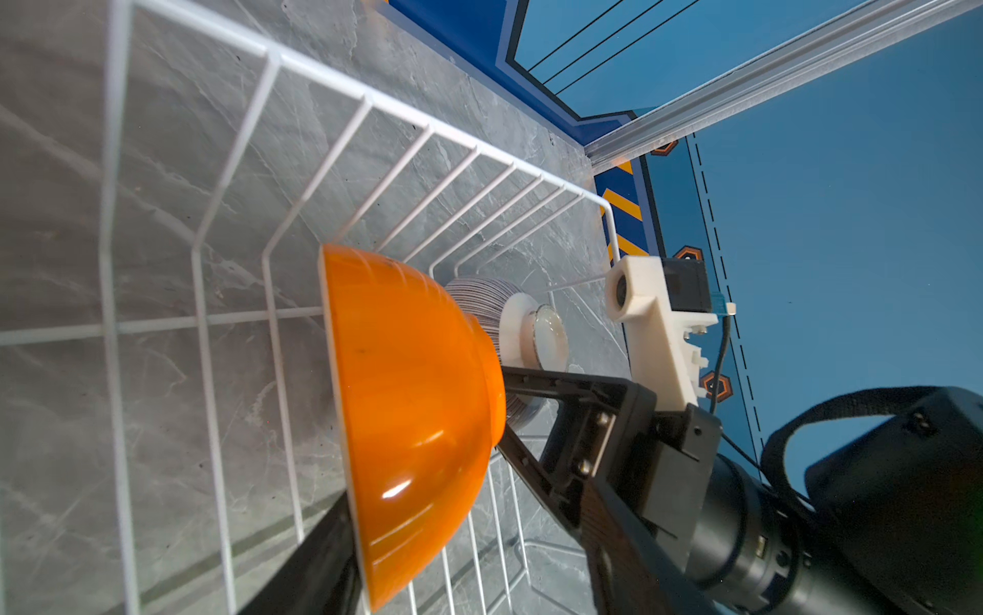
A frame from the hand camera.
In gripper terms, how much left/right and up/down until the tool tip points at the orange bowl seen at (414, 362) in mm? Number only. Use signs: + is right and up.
-17, 32
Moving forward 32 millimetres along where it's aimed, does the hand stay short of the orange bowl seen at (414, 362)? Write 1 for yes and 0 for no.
0
